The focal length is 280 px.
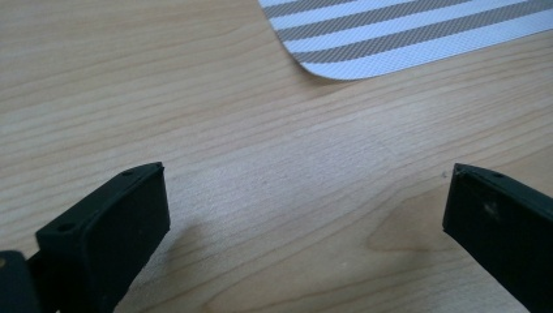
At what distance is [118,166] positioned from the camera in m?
0.12

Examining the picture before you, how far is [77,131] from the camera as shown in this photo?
123 mm

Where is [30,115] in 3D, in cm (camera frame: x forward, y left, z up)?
(12.7, 11.1, 1.9)

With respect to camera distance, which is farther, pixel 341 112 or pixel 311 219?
pixel 341 112

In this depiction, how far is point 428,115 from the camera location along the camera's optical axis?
131mm

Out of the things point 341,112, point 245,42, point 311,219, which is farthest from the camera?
point 245,42

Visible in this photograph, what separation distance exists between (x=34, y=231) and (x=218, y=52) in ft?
0.36

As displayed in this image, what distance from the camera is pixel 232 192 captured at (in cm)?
11.1

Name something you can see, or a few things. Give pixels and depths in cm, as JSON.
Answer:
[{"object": "placemat", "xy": [391, 39], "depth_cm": 15.4}]

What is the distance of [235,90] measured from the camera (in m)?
0.14

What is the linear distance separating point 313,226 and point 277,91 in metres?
0.07

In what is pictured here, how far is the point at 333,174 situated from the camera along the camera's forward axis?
0.12 meters

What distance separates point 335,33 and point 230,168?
0.321ft

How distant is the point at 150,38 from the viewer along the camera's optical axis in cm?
15.3

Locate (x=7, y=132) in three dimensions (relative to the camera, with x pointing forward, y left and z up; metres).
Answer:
(0.122, 0.117, 0.011)

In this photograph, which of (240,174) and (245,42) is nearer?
(240,174)

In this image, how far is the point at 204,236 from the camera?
102mm

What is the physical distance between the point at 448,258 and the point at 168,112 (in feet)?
0.41
